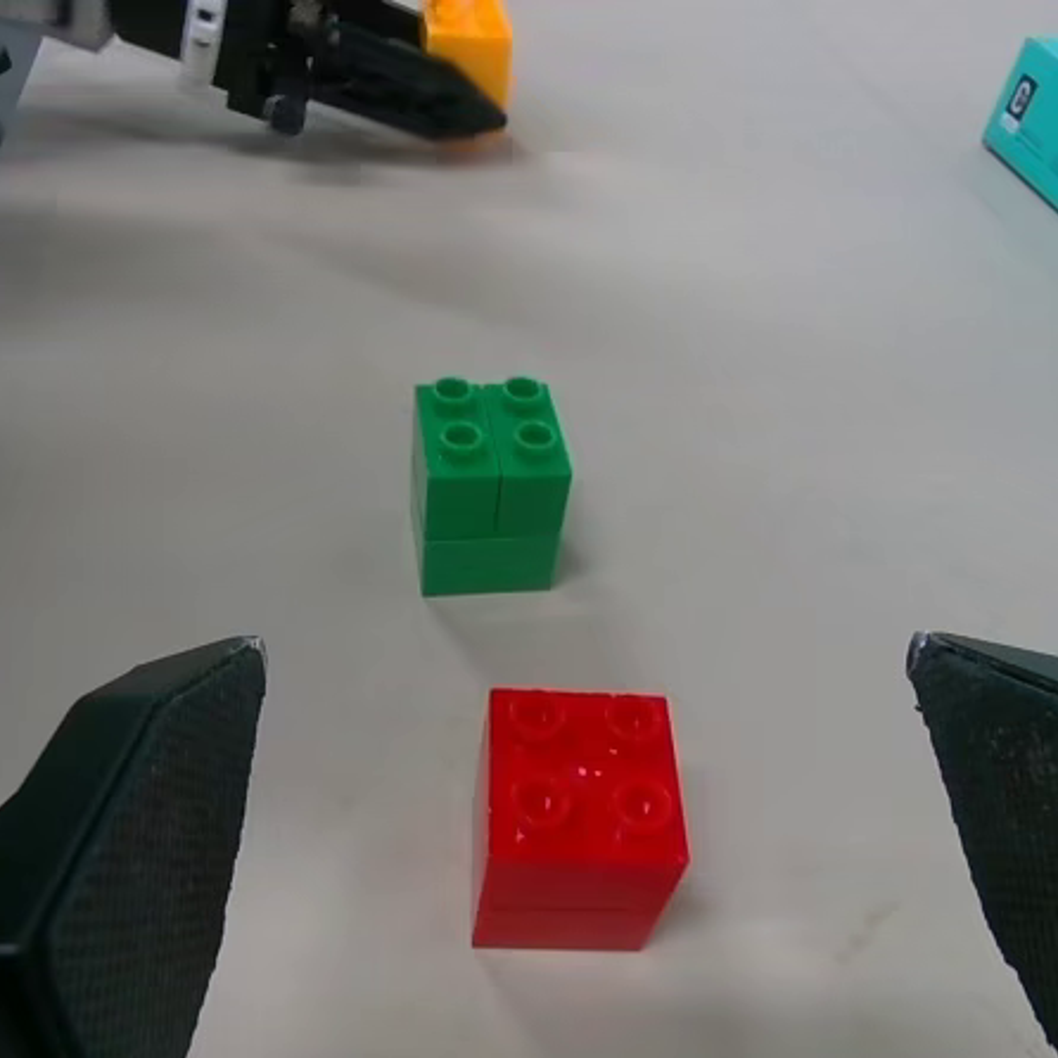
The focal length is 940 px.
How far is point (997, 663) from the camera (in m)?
0.086
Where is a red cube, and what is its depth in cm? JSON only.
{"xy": [577, 788], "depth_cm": 14.1}
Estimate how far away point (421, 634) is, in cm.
20.3
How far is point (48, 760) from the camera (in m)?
0.069
